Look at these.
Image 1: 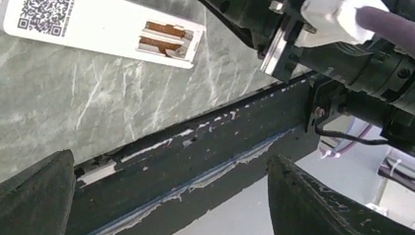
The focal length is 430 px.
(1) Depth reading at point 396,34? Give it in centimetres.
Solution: 13.1 cm
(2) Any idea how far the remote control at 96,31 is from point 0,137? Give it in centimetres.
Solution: 9.0 cm
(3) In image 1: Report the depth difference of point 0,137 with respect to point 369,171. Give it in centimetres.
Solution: -57.4 cm
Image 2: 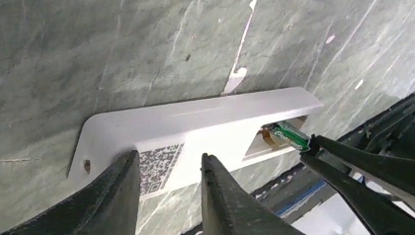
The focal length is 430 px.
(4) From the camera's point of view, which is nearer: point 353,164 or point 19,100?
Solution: point 19,100
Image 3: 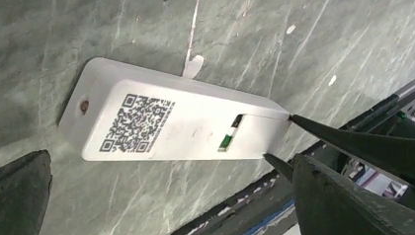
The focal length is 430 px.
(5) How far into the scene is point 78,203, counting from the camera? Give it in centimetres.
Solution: 19.9 cm
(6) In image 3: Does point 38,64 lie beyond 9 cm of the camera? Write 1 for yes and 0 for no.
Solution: 1
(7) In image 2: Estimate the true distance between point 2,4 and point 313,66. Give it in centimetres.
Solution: 19.5 cm
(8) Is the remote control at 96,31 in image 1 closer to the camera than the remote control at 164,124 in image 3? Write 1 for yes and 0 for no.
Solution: 0
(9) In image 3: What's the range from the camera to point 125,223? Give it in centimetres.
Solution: 23.9 cm
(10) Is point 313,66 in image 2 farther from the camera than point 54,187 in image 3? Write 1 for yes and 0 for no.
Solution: 1
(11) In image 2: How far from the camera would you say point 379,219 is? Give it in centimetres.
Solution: 19.3 cm
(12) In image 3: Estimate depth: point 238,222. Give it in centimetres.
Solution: 36.3 cm
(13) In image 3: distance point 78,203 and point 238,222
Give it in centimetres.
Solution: 19.2 cm
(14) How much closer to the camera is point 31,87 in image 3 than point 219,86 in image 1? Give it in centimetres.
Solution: 24.8 cm
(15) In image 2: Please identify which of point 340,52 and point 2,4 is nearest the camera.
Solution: point 2,4
